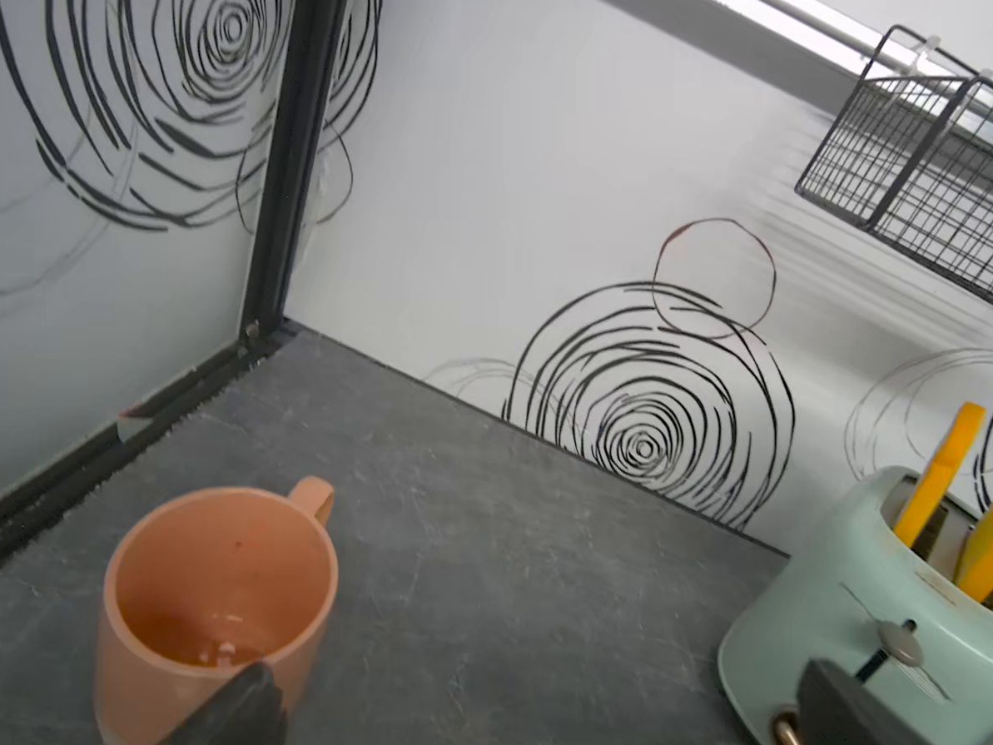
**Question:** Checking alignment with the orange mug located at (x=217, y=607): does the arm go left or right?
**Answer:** left

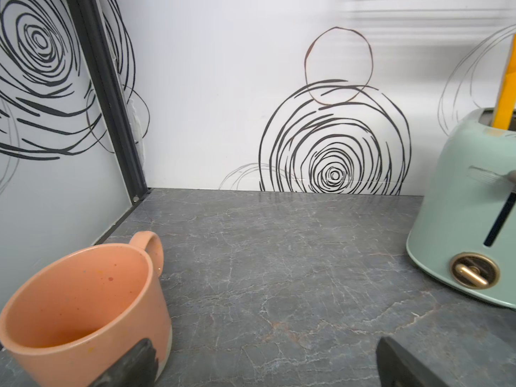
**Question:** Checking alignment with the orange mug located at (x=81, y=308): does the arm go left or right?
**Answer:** left

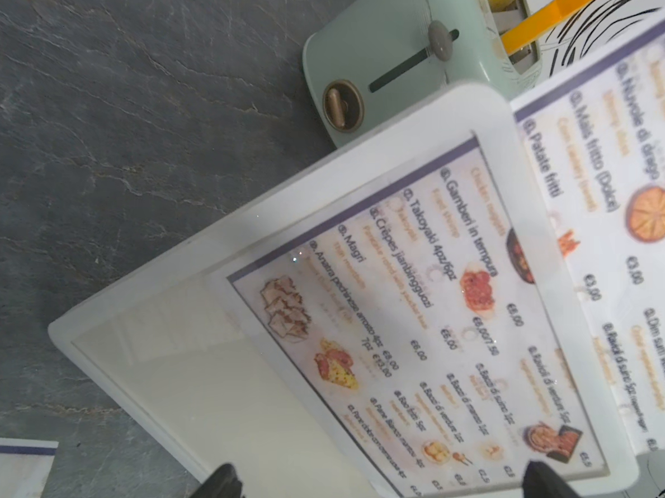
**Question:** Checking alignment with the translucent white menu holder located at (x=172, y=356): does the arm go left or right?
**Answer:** left

